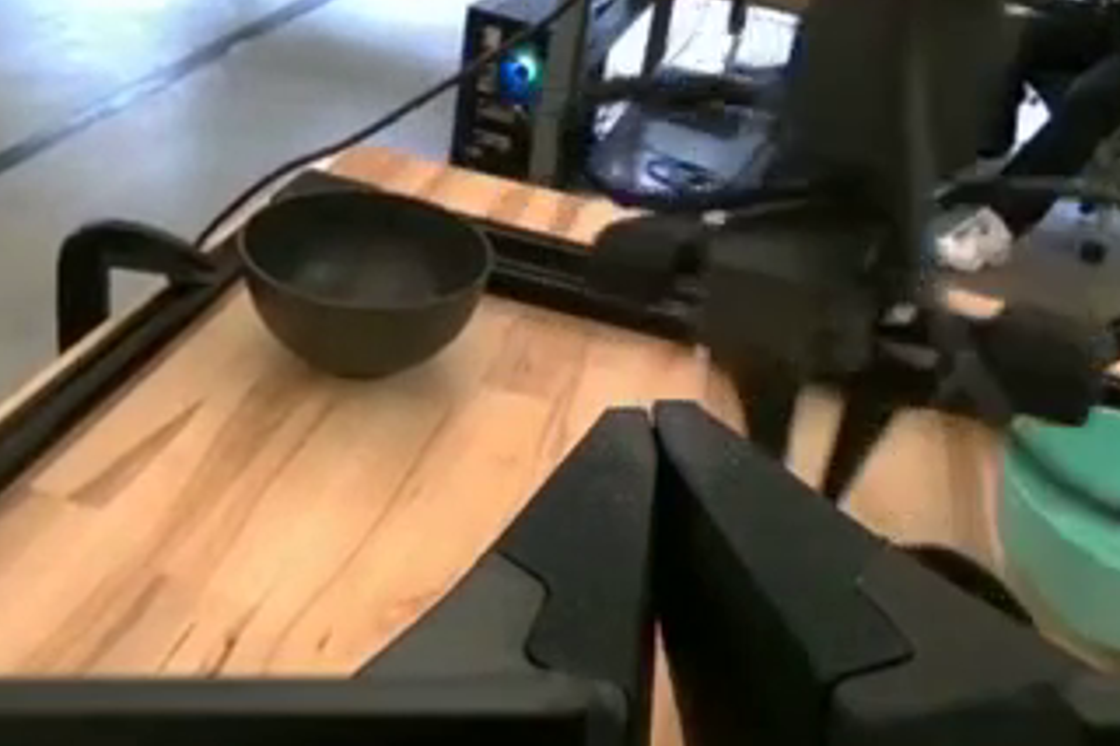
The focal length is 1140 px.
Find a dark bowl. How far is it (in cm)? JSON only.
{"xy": [369, 264], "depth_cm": 73.4}
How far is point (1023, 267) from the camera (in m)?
3.131
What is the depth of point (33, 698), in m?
0.035
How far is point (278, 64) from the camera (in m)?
3.568
